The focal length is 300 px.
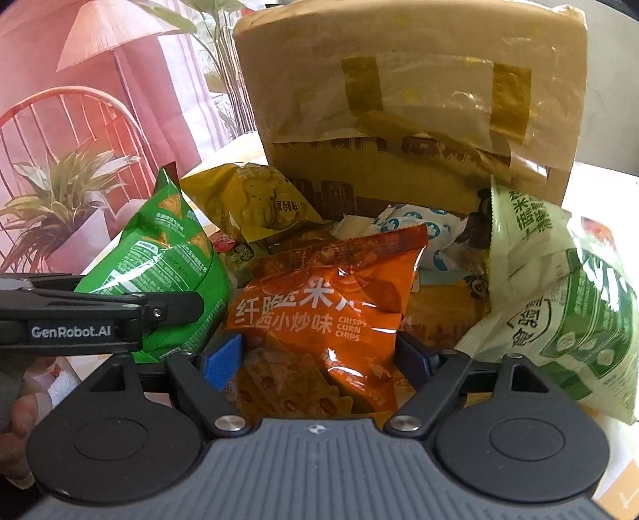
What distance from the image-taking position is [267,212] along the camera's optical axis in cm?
25.5

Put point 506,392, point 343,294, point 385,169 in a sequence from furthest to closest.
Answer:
point 385,169
point 343,294
point 506,392

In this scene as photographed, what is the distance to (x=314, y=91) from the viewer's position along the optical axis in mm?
221

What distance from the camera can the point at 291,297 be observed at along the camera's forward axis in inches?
6.07

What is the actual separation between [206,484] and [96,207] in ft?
1.799

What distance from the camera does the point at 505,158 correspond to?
0.610ft

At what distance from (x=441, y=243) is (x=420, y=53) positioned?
14.2 centimetres

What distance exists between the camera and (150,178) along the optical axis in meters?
0.507

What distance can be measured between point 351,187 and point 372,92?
0.101 m

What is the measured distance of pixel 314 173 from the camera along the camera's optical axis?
289 mm

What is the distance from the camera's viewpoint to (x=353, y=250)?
0.589ft

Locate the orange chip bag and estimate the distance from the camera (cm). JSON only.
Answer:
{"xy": [324, 316], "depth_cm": 13.7}

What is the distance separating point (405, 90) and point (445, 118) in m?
0.037

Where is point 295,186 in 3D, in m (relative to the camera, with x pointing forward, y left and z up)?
(0.314, 0.025, 0.085)

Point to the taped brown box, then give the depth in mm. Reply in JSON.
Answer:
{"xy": [411, 112], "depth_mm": 200}

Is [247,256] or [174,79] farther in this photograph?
[174,79]

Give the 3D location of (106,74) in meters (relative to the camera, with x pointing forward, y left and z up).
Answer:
(0.343, 0.374, 0.336)

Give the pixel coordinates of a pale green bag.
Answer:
(559,304)

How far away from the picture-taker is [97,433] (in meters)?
0.042

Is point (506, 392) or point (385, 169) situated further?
point (385, 169)
